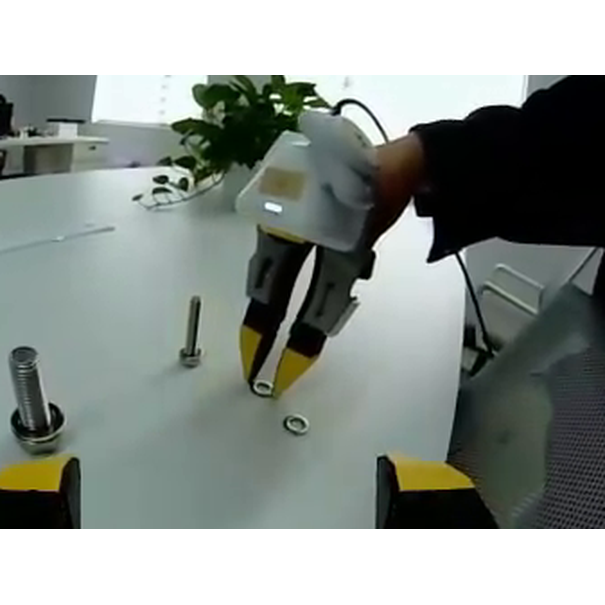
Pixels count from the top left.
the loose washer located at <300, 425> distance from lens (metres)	0.27
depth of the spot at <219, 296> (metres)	0.44
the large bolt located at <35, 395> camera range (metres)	0.17
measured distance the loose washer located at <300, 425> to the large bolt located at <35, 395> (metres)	0.18
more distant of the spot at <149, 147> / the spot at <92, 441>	spot at <149, 147>
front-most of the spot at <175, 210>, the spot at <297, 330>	spot at <297, 330>
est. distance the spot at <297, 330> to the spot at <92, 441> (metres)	0.16
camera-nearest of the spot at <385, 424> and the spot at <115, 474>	spot at <115, 474>
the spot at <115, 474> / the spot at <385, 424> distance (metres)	0.21
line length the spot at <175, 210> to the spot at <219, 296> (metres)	0.44
